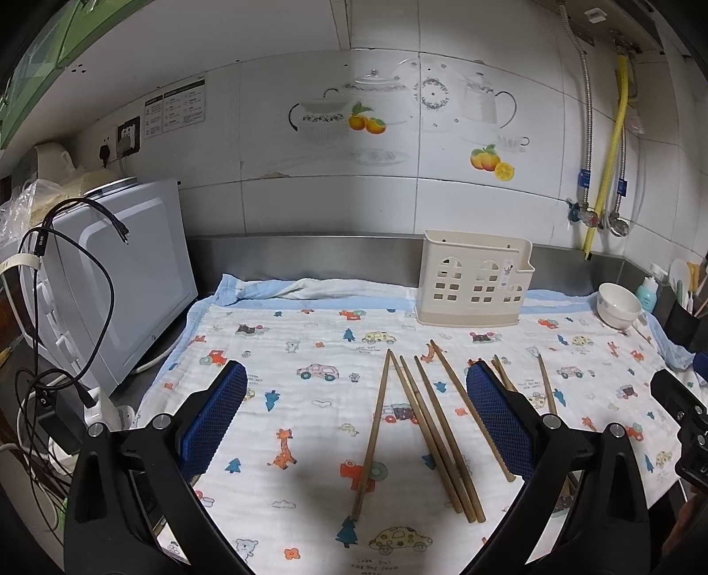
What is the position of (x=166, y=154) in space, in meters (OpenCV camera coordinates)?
(-0.407, -0.281, 0.426)

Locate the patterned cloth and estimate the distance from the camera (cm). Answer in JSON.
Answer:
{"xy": [309, 335], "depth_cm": 40.8}

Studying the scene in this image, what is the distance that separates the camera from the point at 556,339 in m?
0.382

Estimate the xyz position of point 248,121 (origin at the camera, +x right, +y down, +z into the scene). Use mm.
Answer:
(-201, -306, 411)

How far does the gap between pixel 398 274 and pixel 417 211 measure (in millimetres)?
124

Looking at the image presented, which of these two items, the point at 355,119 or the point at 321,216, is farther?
the point at 321,216

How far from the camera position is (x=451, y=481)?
7.91 inches

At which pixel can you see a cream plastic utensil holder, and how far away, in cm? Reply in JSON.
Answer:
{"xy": [472, 285], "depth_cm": 39.6}

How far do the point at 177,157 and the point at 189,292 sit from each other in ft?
0.935

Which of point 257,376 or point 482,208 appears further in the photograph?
point 482,208

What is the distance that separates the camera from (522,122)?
1.287ft

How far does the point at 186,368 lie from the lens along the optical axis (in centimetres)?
32.1

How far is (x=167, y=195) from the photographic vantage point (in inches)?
14.28

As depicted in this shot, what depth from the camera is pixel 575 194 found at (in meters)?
0.446

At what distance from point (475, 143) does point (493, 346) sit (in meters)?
0.363

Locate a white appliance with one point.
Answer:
[115,274]

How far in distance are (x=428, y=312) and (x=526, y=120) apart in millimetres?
435

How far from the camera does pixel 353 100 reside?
1.304 ft

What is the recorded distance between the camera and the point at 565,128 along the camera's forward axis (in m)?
0.382

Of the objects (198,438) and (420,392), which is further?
(420,392)
